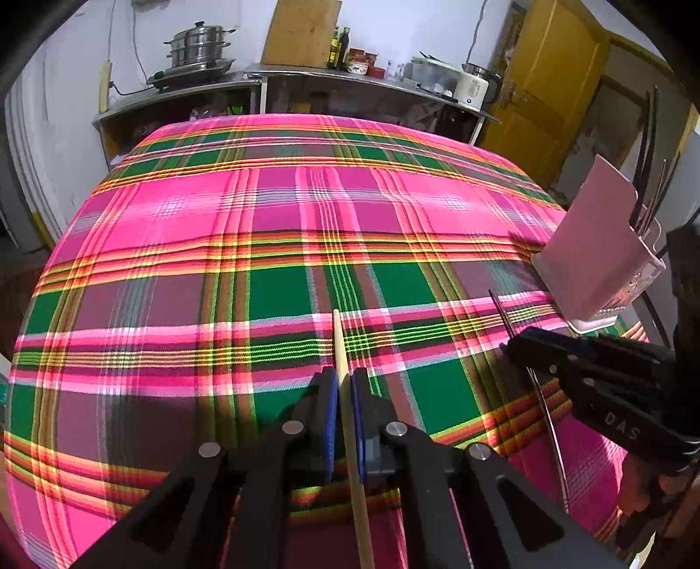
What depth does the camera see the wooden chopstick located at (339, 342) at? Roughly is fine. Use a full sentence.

The depth of the wooden chopstick located at (339, 342) is 14 cm.

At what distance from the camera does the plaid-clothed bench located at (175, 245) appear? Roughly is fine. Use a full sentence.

Relative to the camera, the plaid-clothed bench located at (175, 245) sits at a depth of 16 cm.

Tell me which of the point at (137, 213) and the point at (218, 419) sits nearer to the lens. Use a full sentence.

Looking at the point at (137, 213) and the point at (218, 419), the camera sits closer to the point at (218, 419).

